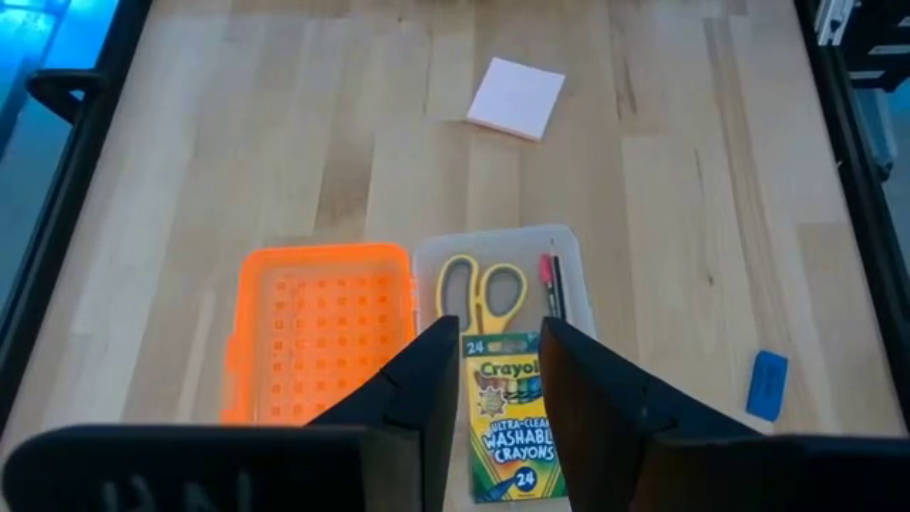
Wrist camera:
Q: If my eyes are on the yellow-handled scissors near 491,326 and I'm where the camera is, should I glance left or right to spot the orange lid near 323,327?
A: Left.
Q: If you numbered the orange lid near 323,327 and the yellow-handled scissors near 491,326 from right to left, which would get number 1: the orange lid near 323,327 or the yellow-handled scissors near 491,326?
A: The yellow-handled scissors.
